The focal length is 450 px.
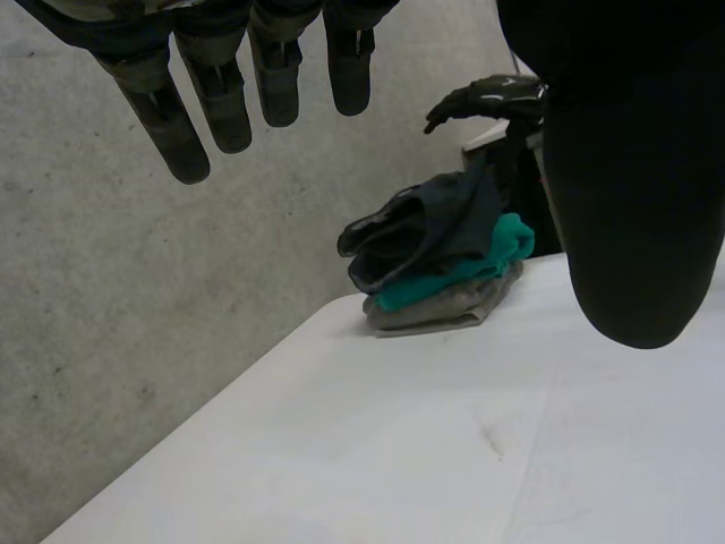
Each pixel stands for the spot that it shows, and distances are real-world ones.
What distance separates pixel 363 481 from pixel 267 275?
54.6 centimetres

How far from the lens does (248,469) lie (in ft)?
1.574

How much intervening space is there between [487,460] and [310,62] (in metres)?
1.009

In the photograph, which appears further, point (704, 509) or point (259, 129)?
point (259, 129)

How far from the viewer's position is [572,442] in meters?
0.337

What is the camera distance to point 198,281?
750 millimetres

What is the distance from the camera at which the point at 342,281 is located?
1041 mm

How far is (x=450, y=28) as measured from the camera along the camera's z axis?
181.3cm

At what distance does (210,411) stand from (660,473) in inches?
23.25

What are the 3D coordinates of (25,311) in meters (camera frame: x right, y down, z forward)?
(-0.427, 0.045, 0.557)

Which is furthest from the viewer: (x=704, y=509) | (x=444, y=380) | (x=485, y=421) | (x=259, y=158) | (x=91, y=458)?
(x=259, y=158)

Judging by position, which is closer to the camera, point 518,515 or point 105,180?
point 518,515

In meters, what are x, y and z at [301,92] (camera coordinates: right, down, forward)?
(-0.144, -0.427, 1.033)

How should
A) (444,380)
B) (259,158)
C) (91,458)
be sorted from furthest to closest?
(259,158), (91,458), (444,380)

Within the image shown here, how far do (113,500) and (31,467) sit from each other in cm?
10.5

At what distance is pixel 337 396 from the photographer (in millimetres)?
557

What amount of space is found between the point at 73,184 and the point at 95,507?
17.01 inches

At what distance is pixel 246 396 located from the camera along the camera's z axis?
0.678 metres

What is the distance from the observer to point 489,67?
6.999 ft

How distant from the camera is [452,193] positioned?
545 mm

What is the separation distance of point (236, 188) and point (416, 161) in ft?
2.382

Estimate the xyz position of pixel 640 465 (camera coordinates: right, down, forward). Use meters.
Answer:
(0.186, 0.127, 0.296)
